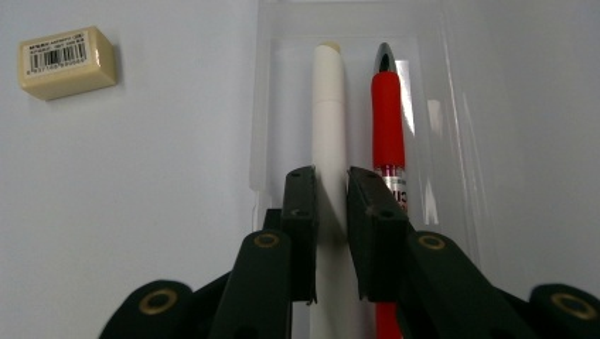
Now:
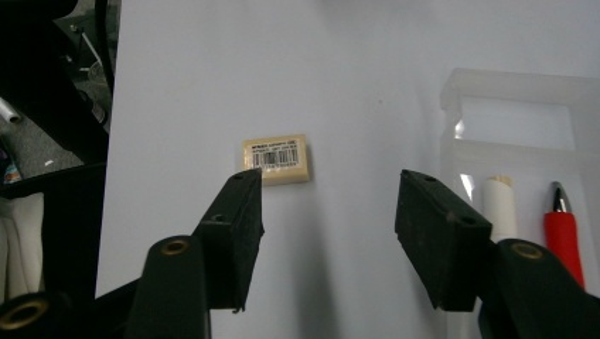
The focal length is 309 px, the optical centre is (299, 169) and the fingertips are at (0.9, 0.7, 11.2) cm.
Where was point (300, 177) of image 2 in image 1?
[96, 77]
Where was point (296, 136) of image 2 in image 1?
[84, 29]
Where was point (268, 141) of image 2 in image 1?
[50, 39]
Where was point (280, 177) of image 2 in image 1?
[67, 79]
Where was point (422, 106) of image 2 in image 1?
out of view
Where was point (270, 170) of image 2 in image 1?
[53, 71]
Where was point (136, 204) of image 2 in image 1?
out of view
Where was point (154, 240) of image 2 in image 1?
out of view
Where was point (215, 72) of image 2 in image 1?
out of view
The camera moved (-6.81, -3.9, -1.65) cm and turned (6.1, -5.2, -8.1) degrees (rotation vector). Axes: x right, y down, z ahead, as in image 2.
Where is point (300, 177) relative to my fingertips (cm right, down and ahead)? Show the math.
Match in image 1: (96, 77)
Lens distortion: small
Without the rotation = (96, 77) rotated by (-6.1, 5.2, 8.1) degrees = (150, 92)
Shift in x = 150 - 300 = -150 px
Pixels from centre = 150 - 299 = -149 px
Depth = (focal length * move right - pixels from centre * move ahead) / shift = (309 * (-6.81) - (-149) * (-1.65)) / (-150) = (-2104.29 - 245.85) / (-150) = -2350.14 / (-150) = 15.7 cm
Right of the camera = (x - centre x) * depth / focal length = (300 - 299) * 15.7 / 309 = 0.1 cm
Down from the camera = (y - centre y) * depth / focal length = (177 - 169) * 15.7 / 309 = 0.4 cm
From the fingertips = (right, down, depth) - fingertips = (0.1, 0.4, 15.7) - (0.9, 0.7, 11.2) = (-0.8, -0.3, 4.5) cm
Would closing now pinch that exact spot? no
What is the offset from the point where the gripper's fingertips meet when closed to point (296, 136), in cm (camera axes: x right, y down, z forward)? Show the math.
Match in image 1: (84, 29)
Lens distortion: small
Without the rotation = (84, 29) rotated by (-6.1, 5.2, 8.1) degrees = (148, 49)
Shift in x = 148 - 296 = -148 px
Pixels from centre = 148 - 299 = -151 px
Depth = (focal length * move right - pixels from centre * move ahead) / shift = (309 * (-6.81) - (-151) * (-1.65)) / (-148) = (-2104.29 - 249.15) / (-148) = -2353.44 / (-148) = 15.9 cm
Right of the camera = (x - centre x) * depth / focal length = (296 - 299) * 15.9 / 309 = -0.2 cm
Down from the camera = (y - centre y) * depth / focal length = (136 - 169) * 15.9 / 309 = -1.7 cm
From the fingertips = (right, down, depth) - fingertips = (-0.2, -1.7, 15.9) - (0.9, 0.7, 11.2) = (-1.1, -2.4, 4.7) cm
Would closing now pinch that exact spot? no
